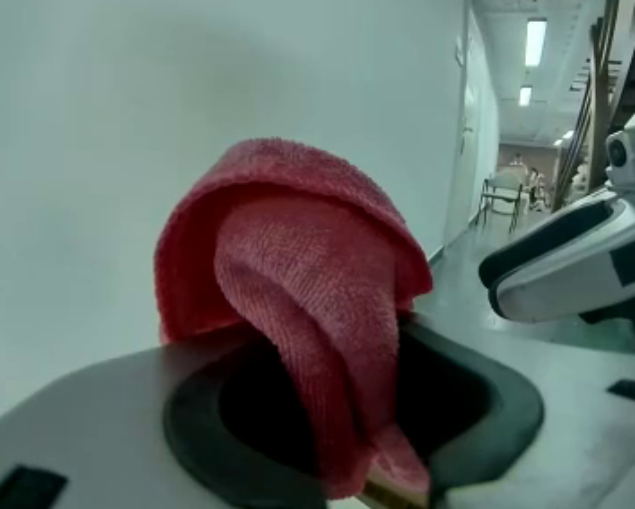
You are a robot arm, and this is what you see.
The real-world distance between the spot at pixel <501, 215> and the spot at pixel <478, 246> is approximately 187 centimeters.
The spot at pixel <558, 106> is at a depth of 274 centimeters.
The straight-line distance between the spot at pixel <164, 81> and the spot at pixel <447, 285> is 167 centimeters.
